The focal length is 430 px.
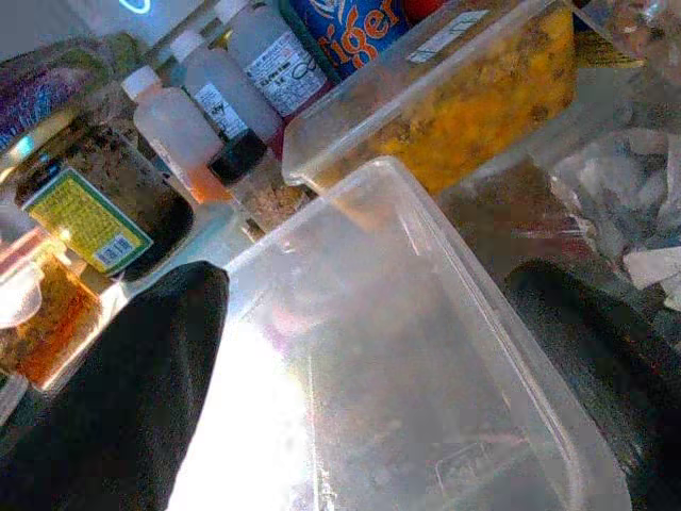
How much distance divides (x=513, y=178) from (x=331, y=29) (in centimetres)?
16.0

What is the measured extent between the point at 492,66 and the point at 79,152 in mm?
209

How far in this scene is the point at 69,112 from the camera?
0.218 meters

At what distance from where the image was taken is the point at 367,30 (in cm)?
29.2

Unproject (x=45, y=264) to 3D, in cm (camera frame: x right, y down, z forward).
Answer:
(-15.3, 0.8, 22.0)

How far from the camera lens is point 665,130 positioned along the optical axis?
236 mm

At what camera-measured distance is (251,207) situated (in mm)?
275

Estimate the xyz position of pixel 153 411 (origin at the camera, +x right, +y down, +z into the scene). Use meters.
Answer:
(-0.027, 0.023, 0.061)

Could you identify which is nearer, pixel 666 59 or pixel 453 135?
pixel 666 59

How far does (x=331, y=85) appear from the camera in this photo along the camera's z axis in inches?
12.42

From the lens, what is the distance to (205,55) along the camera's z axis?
0.294 metres

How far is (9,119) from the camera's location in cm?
24.8

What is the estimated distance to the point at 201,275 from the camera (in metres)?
0.088

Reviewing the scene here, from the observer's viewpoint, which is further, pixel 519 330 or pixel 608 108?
pixel 608 108

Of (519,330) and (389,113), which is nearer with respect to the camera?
(519,330)

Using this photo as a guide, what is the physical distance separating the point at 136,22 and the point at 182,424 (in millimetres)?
349

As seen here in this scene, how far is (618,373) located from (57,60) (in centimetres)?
31.5
